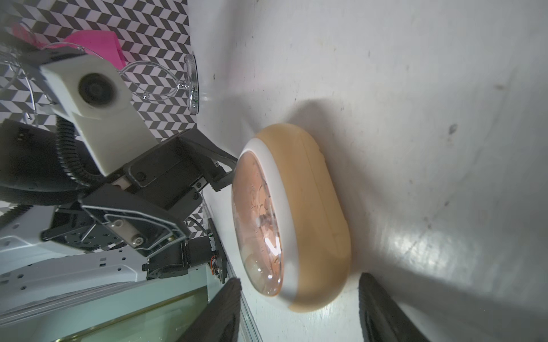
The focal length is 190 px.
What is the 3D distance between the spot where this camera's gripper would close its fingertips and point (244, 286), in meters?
0.196

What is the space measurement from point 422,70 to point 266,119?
0.117 m

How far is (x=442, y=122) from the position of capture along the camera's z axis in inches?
2.48

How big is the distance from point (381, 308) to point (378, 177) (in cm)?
4.7

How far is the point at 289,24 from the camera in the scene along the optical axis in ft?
0.427

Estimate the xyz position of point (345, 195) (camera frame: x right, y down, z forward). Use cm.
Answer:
(3.4, 1.0, 9.8)

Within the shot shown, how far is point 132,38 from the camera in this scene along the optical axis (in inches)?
20.84

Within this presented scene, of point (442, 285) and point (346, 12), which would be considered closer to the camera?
point (442, 285)

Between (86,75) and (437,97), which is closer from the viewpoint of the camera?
(437,97)

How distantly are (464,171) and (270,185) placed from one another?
2.64 inches

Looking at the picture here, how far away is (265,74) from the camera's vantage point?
16.2 centimetres

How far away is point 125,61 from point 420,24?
0.693 metres

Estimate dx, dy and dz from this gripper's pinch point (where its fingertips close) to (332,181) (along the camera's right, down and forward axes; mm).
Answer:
(28, -47, 10)

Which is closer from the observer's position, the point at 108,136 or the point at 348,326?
the point at 348,326

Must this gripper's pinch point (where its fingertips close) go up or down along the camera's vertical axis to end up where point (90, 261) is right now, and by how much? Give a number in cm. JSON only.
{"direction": "down", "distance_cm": 10.6}

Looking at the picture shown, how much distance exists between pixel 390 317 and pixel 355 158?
0.059 meters

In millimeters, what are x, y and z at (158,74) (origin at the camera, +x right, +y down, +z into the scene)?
(-357, -277, 567)

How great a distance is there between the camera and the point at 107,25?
503 mm

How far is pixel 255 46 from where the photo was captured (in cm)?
17.5

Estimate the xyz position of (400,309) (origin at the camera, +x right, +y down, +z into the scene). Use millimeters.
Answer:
(43, 45, 68)

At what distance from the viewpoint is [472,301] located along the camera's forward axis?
60mm

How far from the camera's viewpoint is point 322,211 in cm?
8.6

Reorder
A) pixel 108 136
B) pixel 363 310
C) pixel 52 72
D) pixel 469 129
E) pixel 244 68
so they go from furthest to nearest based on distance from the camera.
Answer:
pixel 244 68 → pixel 108 136 → pixel 52 72 → pixel 363 310 → pixel 469 129

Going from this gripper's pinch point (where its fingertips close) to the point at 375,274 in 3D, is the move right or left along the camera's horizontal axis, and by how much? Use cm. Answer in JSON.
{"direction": "right", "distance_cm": 4.4}

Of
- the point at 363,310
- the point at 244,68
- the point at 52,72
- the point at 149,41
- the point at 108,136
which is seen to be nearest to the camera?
the point at 363,310

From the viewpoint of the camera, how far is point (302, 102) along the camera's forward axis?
12.4cm

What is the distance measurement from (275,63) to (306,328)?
18.8cm
